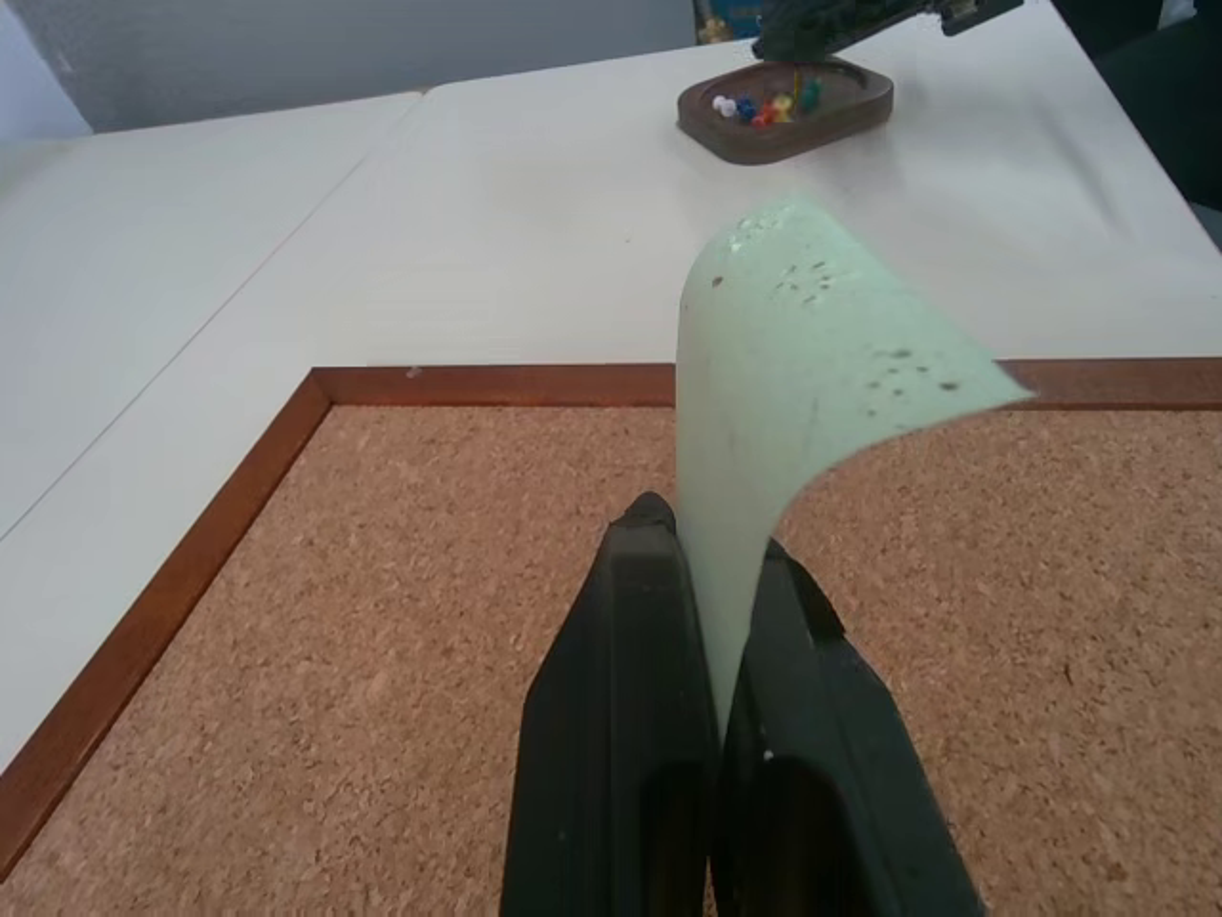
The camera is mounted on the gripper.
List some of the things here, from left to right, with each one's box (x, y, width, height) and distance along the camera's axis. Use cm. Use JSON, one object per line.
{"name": "cork board", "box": [0, 407, 1222, 506], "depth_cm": 16.3}
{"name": "brown wooden tray", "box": [678, 59, 216, 105], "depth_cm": 33.8}
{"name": "colorful push pin", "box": [771, 94, 23, 28], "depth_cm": 35.3}
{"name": "colorful push pin", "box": [798, 78, 25, 35], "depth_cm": 34.8}

